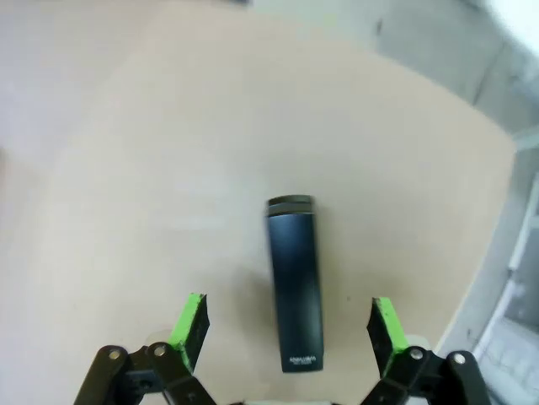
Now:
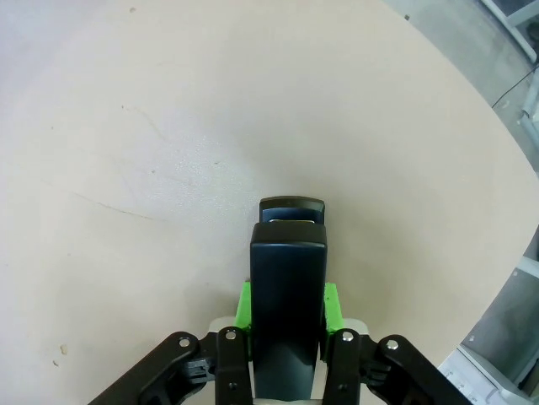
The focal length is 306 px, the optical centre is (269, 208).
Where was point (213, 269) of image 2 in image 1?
[243, 257]
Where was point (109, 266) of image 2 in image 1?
[164, 273]
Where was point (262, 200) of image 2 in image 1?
[268, 200]
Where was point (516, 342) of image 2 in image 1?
out of view
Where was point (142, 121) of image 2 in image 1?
[171, 161]
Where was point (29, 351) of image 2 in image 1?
hidden
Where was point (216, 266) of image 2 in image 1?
[245, 254]
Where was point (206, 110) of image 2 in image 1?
[215, 144]
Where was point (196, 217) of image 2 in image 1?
[224, 220]
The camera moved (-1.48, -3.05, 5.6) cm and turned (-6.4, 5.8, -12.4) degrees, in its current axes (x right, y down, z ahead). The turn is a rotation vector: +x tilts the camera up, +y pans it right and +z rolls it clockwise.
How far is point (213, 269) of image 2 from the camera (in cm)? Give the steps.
In image 1: (243, 257)
Lens distortion: small
Without the rotation = (243, 257) rotated by (6.4, -5.8, 12.4) degrees = (206, 213)
Shift in y = 213 - 269 = -56 px
Pixels from centre = 213 - 208 = 5 px
Depth = (focal length · move down - pixels from centre · move ahead) / shift = (306 · (-3.05) - 5 · 5.6) / (-56) = (-933.3 - 28) / (-56) = -961.3 / (-56) = 17.2 cm
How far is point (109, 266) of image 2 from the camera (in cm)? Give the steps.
In image 1: (164, 273)
Lens distortion: too large to triangulate
Estimated depth ≈ 16.7 cm
